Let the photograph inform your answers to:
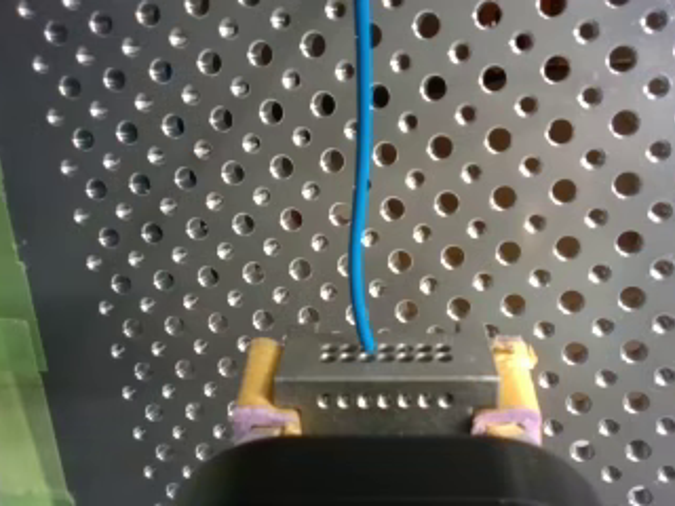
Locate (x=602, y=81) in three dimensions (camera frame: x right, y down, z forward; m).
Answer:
(0.085, -0.055, 0.201)

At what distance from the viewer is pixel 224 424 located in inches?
10.96

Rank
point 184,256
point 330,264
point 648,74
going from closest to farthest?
point 648,74 → point 330,264 → point 184,256

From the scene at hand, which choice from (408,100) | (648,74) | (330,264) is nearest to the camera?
(648,74)

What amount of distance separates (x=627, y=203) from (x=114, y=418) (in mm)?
234

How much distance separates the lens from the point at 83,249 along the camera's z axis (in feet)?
0.898

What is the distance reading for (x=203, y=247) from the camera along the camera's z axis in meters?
0.258

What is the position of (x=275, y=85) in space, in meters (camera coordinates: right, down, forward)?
(-0.022, -0.060, 0.232)

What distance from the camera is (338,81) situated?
0.225 m

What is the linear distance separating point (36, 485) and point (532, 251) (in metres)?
0.262

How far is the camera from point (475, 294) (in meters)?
0.231

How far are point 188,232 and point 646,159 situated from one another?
6.72 inches

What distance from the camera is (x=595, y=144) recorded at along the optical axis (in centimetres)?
20.7

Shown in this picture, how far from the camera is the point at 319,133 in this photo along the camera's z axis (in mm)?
232

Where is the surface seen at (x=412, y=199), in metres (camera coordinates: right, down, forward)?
(0.027, -0.019, 0.228)

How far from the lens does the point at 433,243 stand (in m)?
0.230

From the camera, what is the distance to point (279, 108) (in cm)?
23.9

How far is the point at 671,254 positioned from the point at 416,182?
91 millimetres

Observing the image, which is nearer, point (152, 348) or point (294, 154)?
point (294, 154)

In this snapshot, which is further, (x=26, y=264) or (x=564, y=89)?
(x=26, y=264)

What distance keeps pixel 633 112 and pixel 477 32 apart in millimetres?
57

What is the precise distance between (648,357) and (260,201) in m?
0.154

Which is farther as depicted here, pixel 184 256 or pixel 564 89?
pixel 184 256
